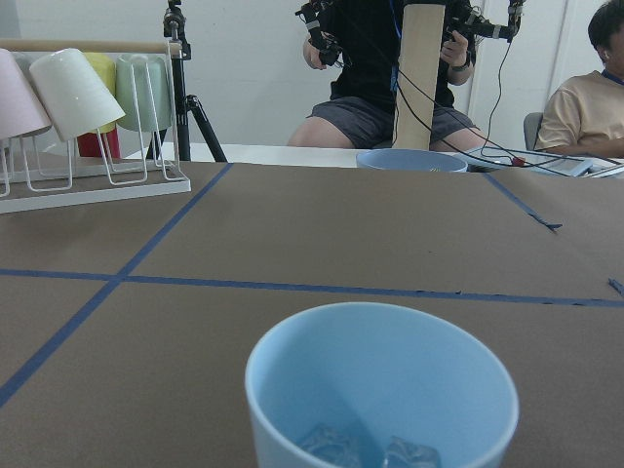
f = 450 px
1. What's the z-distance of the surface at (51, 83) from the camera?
About 47.3 centimetres from the camera.
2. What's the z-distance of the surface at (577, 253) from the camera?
About 43.0 centimetres from the camera.
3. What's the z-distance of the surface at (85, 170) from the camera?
About 62.2 centimetres from the camera.
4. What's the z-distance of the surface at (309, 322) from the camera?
About 15.6 centimetres from the camera.
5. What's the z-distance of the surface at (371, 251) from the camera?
About 42.3 centimetres from the camera.
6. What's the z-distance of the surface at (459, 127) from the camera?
About 144.7 centimetres from the camera.
